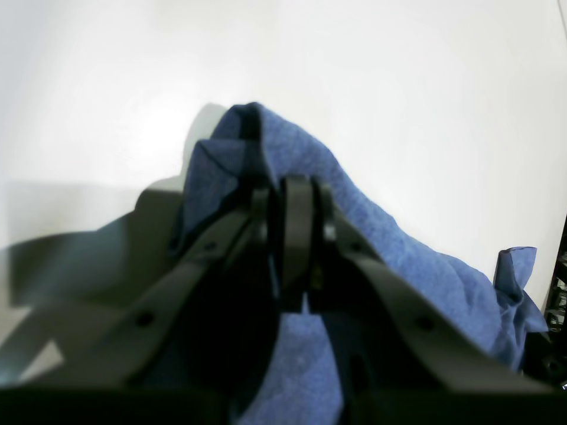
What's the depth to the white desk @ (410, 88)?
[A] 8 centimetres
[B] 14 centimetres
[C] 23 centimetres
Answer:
C
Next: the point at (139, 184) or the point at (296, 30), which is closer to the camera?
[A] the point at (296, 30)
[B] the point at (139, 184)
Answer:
B
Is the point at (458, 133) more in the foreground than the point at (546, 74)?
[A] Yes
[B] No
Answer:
A
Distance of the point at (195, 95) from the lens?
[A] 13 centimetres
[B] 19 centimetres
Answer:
A
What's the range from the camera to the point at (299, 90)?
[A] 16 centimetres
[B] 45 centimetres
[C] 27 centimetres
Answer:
A
